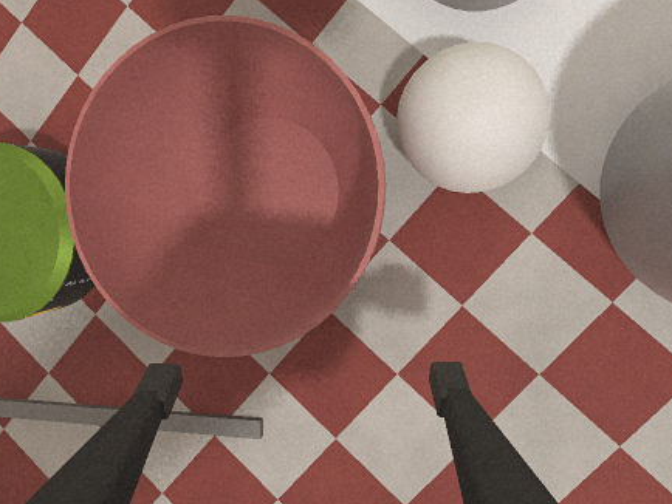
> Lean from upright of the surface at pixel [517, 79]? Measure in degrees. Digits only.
53
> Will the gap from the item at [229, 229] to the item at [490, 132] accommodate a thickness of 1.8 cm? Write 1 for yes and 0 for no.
0
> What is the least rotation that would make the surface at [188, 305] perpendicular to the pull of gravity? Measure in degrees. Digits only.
69
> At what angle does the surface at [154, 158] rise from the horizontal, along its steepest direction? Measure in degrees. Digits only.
58
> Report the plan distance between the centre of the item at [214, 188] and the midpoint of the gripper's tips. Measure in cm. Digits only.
7.1
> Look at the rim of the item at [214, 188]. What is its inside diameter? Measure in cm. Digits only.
12.0
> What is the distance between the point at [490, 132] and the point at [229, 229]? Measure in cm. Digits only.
13.1
